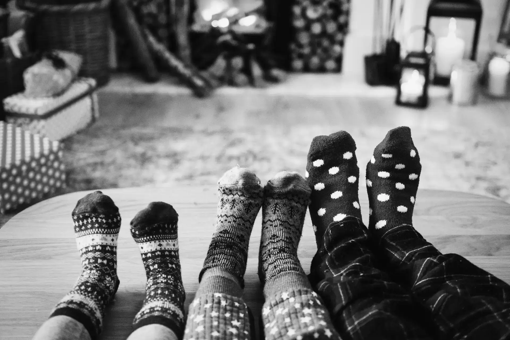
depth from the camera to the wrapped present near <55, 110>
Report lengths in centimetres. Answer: ~238.6 centimetres.
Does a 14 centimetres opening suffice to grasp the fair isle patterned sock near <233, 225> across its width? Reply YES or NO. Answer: YES.
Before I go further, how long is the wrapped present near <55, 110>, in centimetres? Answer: ~29.2 centimetres.
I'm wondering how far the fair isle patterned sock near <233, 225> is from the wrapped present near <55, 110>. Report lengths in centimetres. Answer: ~116.2 centimetres.
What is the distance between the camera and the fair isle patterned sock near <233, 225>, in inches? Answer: ~56.2 inches.
